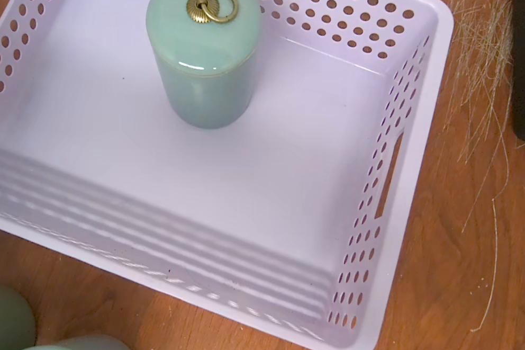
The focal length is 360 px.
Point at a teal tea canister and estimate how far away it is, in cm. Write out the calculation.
Location: (202, 8)
Endpoints: (152, 47), (256, 47)
Apparent size = 256 − 152 = 104 px
Physical size ≈ 6.9 cm
Depth = focal length × physical size ÷ apparent size = 360 × 6.9 ÷ 104 = 23.9 cm
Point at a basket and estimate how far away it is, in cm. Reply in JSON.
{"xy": [251, 218], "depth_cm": 30.6}
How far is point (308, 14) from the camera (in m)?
0.310
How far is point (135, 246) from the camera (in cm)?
29.6
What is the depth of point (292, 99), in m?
0.328
